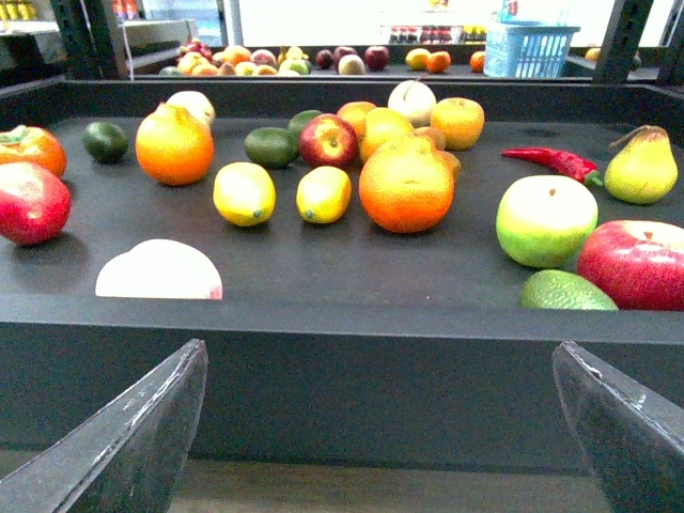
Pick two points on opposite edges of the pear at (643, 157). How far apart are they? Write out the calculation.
True span ≈ 9.4 cm
Edge pixels: (635, 203), (650, 125)
Span in the image = √((650 − 635)² + (203 − 125)²) = 79 px
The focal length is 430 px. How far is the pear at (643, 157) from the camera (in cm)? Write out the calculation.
Depth = focal length × true span / span in the image = 430 × 9.4 / 79 = 51.2 cm
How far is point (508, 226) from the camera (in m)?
0.364
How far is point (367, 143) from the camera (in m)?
0.594
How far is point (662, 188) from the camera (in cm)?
47.7
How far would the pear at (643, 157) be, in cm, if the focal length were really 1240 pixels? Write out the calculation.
Depth = focal length × true span / span in the image = 1240 × 9.4 / 79 = 147.5 cm
